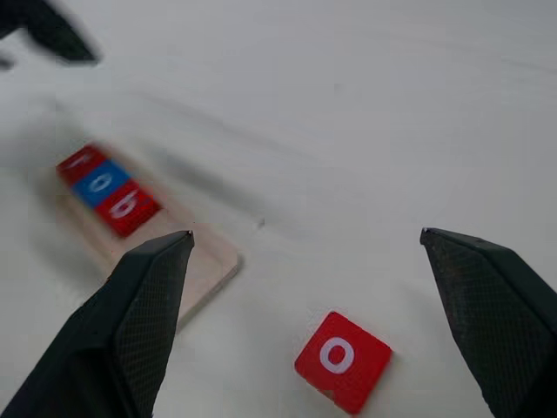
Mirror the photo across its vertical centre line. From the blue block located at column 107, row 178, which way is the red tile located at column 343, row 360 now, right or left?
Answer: Left.
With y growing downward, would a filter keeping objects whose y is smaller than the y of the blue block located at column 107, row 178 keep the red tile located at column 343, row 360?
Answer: No.
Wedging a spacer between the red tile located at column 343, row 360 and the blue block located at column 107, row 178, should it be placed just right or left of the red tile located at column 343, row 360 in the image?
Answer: Left.
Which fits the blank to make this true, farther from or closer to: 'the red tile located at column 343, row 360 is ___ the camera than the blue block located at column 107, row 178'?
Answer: Closer to.
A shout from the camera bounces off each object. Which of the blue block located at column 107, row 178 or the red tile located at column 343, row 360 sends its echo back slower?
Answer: The blue block.
